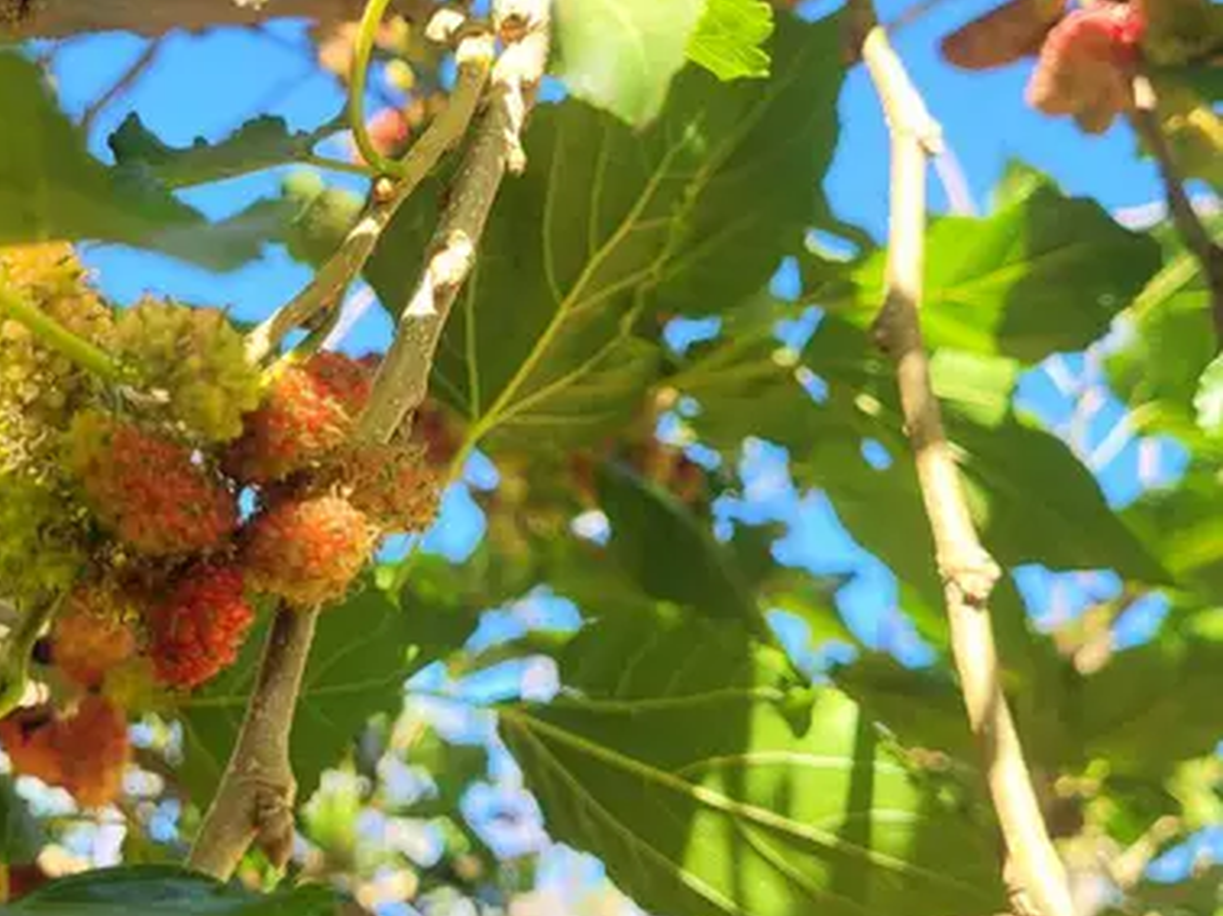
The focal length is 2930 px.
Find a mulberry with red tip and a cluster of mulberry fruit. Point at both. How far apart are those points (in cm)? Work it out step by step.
Mulberry with red tip: at (308, 548), depth ≈ 28.7 cm
Cluster of mulberry fruit: at (137, 500), depth ≈ 27.7 cm
Gap across the image ≈ 1.7 cm
Depth gap = 28.7 - 27.7 = 1.0 cm
Total distance = √(gap across the image² + depth gap²) = √(1.7² + 1.0²) = 2.0 cm
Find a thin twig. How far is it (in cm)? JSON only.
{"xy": [985, 694], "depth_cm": 31.7}
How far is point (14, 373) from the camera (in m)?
0.28
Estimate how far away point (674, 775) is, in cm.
40.8
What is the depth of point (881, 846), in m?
0.39
